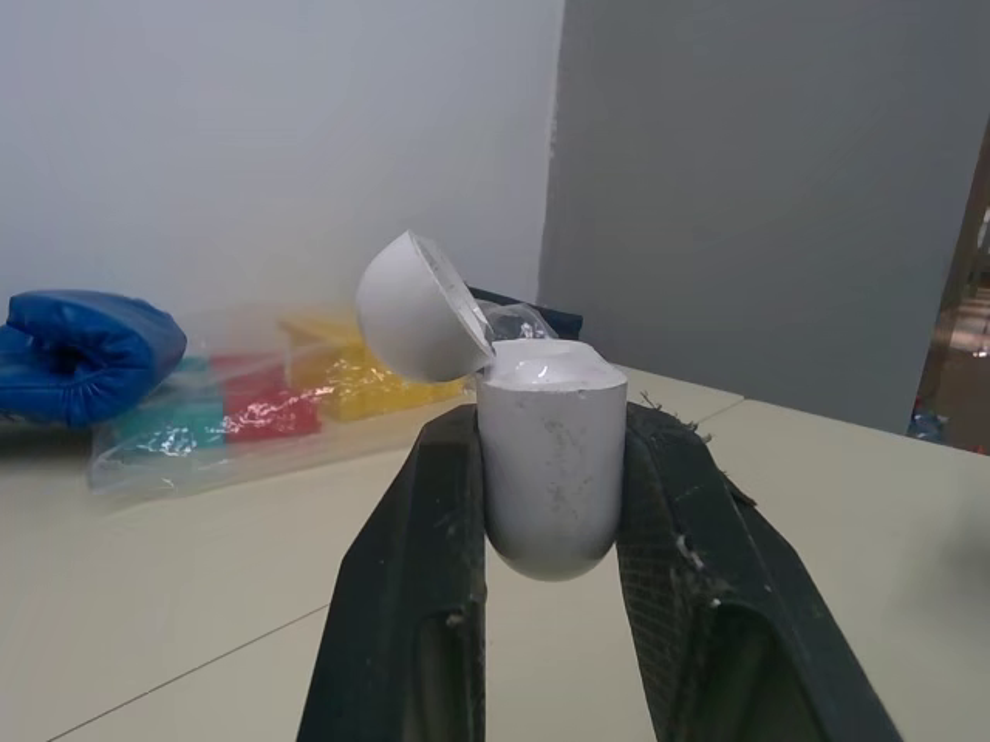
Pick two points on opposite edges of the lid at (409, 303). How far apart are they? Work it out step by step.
Real span ≈ 2.0 cm
Edge pixels: (376, 255), (460, 376)
Apparent span = √((460 − 376)² + (376 − 255)²) = 147 px
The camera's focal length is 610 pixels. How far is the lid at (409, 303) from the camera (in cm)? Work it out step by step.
Distance from the camera = focal length × real span / apparent span = 610 × 2.0 / 147 = 8.3 cm
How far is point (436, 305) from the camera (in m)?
0.078
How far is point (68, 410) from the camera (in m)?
0.375
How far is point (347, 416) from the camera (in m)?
0.470
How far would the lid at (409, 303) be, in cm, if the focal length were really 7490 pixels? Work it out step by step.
Distance from the camera = focal length × real span / apparent span = 7490 × 2.0 / 147 = 101.9 cm
